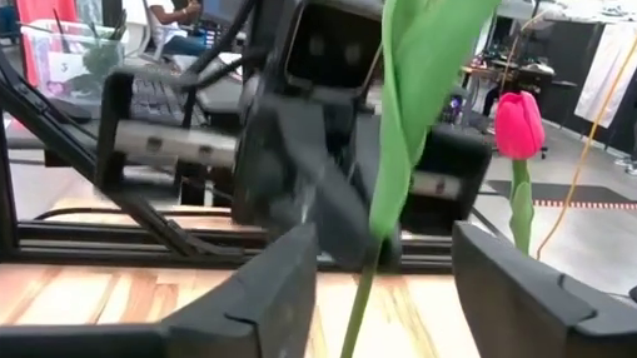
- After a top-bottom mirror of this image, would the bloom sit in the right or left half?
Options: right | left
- right
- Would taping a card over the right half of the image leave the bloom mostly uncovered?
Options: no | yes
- no
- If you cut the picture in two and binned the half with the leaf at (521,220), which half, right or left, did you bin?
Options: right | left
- right
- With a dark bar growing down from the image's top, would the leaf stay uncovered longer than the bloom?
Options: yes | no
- yes
